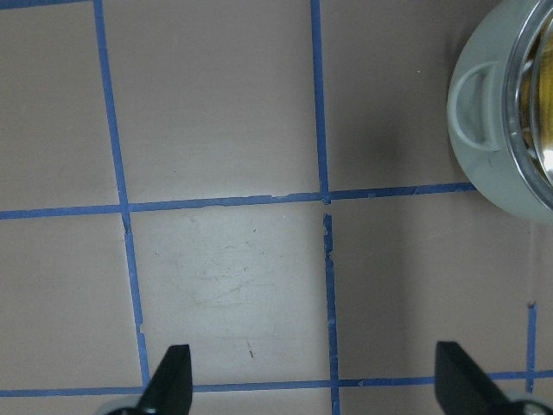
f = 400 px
<question>The surface at (421,91) or the surface at (237,386), farther from camera?</question>
<answer>The surface at (237,386)</answer>
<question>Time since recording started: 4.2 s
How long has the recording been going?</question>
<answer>4.2 s</answer>
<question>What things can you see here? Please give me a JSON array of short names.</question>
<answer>["light green pot", "lid with metal rim", "yellow contents of the pot", "blue tape lines", "pale flat surface", "dark gripper fingertips"]</answer>
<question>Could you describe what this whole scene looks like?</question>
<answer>A pale, flat surface is divided into a grid by strips of blue tape. A light green pot with a metal-rimmed lid sits at the upper right, partly out of view, with something yellow visible inside. Two dark gripper fingertips poke in along the bottom edge.</answer>
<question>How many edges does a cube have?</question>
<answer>A cube has 12 edges.</answer>
<question>Based on this photo, what's the distance between the surface at (370,136) and the surface at (509,98)? I need it in inches. Roughly is fine.</question>
<answer>About 6 inches</answer>
<question>Please report the distance between the lens and the pot seen at (477,108). I need it in inches. Roughly is fine.</question>
<answer>About 14 inches</answer>
